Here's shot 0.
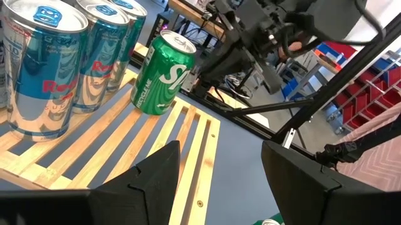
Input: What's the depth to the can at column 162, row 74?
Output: 10.6 inches, roughly.
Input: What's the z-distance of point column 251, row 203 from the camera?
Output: 21.6 inches from the camera.
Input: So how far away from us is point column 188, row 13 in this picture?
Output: I'd say 66.7 inches.
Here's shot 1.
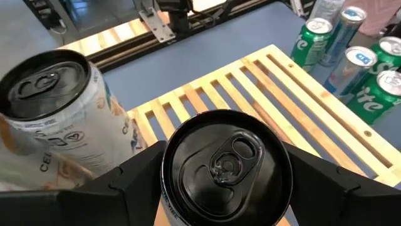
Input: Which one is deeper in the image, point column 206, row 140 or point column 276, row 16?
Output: Point column 276, row 16 is deeper.
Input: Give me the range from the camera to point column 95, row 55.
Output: Roughly 25.3 inches from the viewpoint.
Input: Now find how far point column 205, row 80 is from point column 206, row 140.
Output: Around 9.6 inches, point to point.
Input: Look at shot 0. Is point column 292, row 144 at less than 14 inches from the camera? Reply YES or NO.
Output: NO
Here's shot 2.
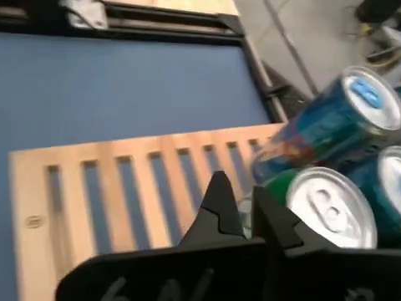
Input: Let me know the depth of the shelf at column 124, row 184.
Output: Roughly 9.5 inches.
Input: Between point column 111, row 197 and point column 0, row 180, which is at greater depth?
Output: Point column 0, row 180 is more distant.
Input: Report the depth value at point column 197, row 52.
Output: 21.9 inches from the camera.
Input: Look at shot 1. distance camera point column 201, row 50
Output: Somewhere near 24.7 inches.
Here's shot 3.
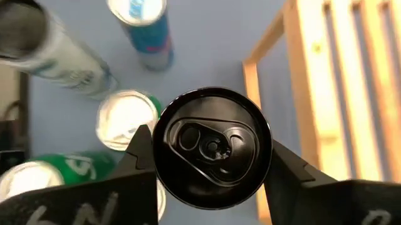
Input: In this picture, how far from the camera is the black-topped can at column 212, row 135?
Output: Somewhere near 3.8 inches.
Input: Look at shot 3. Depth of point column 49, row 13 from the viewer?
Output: About 6.2 inches.
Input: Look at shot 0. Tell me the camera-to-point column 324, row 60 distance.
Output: It's 138.9 inches away.
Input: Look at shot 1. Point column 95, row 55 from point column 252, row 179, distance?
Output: About 27.6 inches apart.
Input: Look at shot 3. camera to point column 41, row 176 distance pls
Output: Roughly 6.6 inches from the viewpoint.
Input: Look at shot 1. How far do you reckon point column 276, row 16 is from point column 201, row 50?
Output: About 11.8 inches apart.
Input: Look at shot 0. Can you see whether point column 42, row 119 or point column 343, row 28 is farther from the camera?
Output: My answer is point column 343, row 28.
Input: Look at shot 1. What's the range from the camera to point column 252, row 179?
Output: Roughly 3.4 inches from the viewpoint.
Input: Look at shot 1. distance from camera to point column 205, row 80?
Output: About 12.9 inches.
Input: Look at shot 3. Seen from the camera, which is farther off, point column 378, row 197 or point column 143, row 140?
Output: Looks like point column 143, row 140.
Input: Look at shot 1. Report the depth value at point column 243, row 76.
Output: Looks like 12.9 inches.
